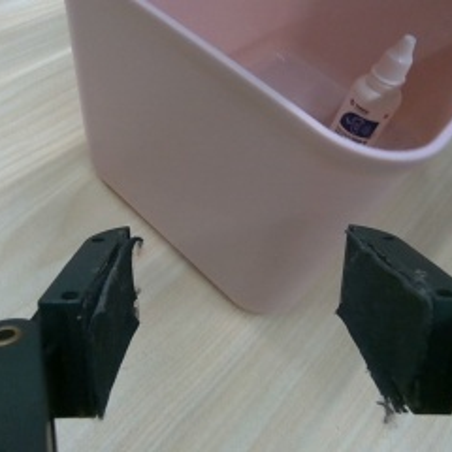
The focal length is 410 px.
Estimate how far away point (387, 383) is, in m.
0.083
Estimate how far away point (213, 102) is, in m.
0.130
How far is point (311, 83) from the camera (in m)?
0.322
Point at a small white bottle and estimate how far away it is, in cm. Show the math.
Pixel: (371, 102)
Opposite edges: (362, 77), (400, 98)
Apparent span = √((400 − 362)² + (98 − 77)²) = 43 px
Real span ≈ 2.5 cm
Depth = focal length × real span ÷ apparent span = 410 × 2.5 ÷ 43 = 23.8 cm
